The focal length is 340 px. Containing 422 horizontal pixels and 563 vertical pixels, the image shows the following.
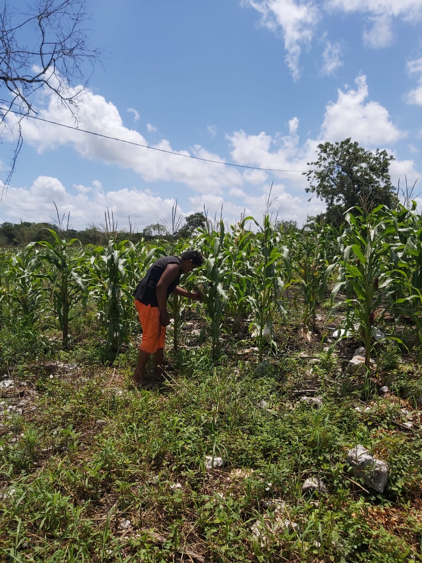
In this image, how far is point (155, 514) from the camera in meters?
2.16

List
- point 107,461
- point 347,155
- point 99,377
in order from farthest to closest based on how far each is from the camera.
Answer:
point 347,155, point 99,377, point 107,461

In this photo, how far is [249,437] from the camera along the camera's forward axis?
2816mm

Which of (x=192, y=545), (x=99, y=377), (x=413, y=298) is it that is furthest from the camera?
(x=99, y=377)

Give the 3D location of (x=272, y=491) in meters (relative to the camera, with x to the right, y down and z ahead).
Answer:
(0.42, 1.42, 2.32)

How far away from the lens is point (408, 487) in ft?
7.48

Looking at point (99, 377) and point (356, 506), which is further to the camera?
point (99, 377)

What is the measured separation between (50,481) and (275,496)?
1537 millimetres

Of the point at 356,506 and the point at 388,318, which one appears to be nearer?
the point at 356,506

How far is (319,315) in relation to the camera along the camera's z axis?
5.87 metres

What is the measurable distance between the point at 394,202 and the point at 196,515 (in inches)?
232

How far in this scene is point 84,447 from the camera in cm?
283

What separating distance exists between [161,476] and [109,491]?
37 cm

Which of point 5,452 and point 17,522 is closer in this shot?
point 17,522

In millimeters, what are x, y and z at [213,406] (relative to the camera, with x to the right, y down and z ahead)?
(27, 1151, 3139)

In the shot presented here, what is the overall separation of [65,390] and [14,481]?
124cm

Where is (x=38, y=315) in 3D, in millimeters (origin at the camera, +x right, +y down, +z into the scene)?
(-2531, 503, 5016)

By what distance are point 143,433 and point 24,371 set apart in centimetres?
205

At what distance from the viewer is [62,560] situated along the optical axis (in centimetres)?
181

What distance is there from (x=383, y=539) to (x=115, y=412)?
7.71ft

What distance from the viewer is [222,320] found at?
520 centimetres

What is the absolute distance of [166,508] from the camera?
215cm

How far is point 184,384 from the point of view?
3584 mm
